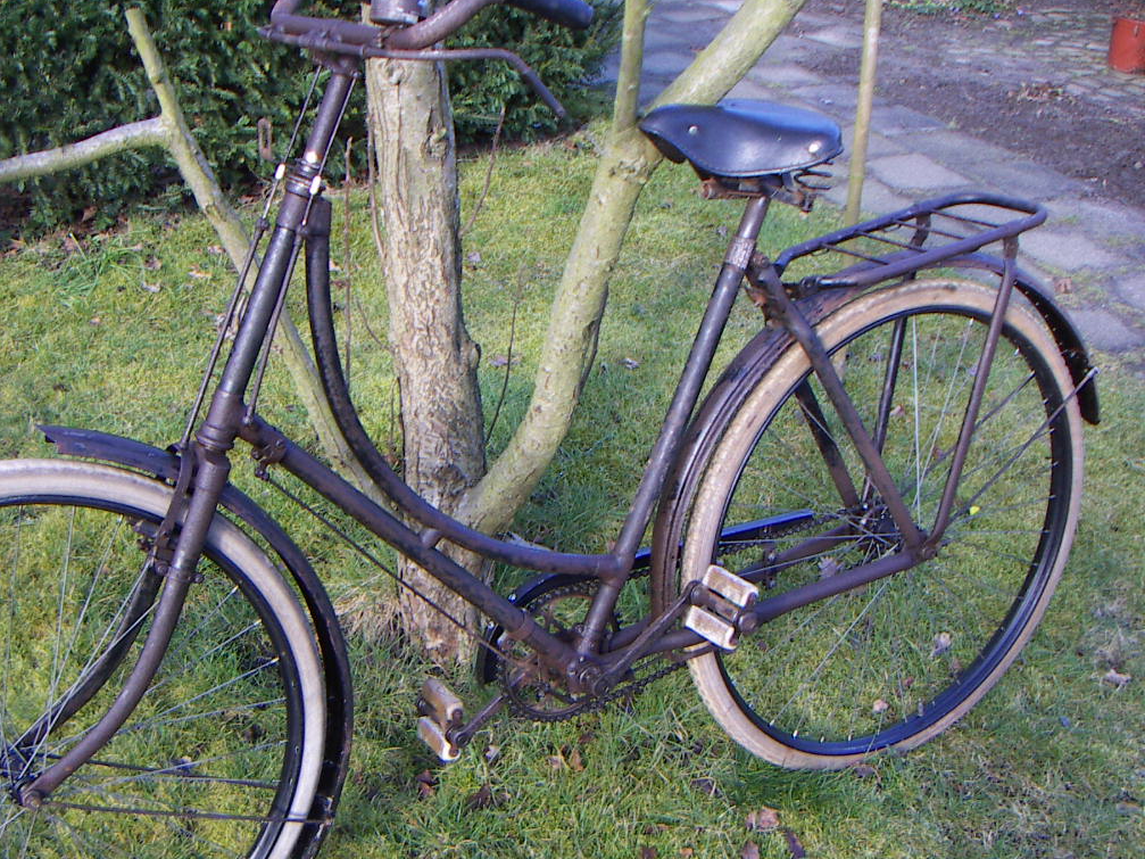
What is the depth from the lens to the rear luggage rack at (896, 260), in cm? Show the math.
Opposite edges: (774, 262), (1043, 222)
Actual span across the view ≈ 34.6 cm
Span in pixels = √((1043 - 774)² + (262 - 222)²) = 272 px
Focal length ≈ 1510 px
Depth = focal length × actual span / span in pixels = 1510 × 34.6 / 272 = 192.1 cm
